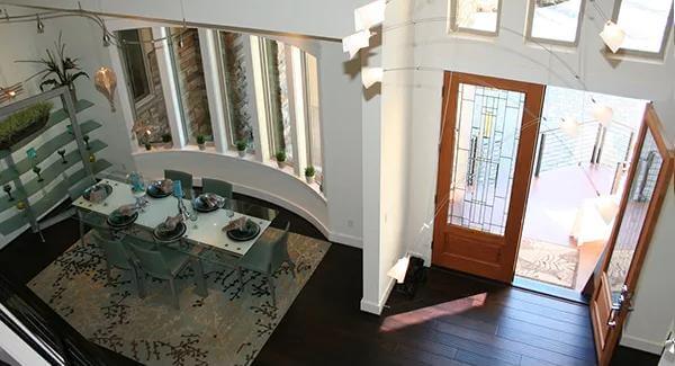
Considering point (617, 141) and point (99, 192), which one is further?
point (617, 141)

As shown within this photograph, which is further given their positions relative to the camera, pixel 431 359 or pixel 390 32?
pixel 431 359

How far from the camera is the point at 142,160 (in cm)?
1002

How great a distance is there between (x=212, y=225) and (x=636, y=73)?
4.92 meters

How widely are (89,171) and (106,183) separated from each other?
123cm

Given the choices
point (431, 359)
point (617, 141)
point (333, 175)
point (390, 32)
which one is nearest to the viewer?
point (390, 32)

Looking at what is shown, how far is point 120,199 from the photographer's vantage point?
8.27 m

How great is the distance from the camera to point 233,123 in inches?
379

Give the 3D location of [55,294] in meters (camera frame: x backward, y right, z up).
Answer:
(-8.02, -3.60, -1.42)

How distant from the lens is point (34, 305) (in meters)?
3.70

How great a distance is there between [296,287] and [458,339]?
210cm

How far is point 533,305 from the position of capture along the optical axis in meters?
7.57

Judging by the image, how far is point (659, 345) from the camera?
6.72 m

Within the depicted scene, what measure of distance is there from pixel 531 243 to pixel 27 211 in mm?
7079

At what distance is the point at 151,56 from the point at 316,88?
2793 millimetres

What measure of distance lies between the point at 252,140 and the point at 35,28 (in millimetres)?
3455

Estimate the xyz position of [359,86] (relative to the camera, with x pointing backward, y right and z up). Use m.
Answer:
(-7.46, 0.26, 1.15)

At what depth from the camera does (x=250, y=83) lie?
8672mm

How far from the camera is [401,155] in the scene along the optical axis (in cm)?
708

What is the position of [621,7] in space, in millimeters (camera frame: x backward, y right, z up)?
(-5605, 2537, 1567)

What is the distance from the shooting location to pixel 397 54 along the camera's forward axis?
6.21m

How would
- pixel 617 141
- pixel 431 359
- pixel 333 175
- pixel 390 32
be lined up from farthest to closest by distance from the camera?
pixel 617 141, pixel 333 175, pixel 431 359, pixel 390 32
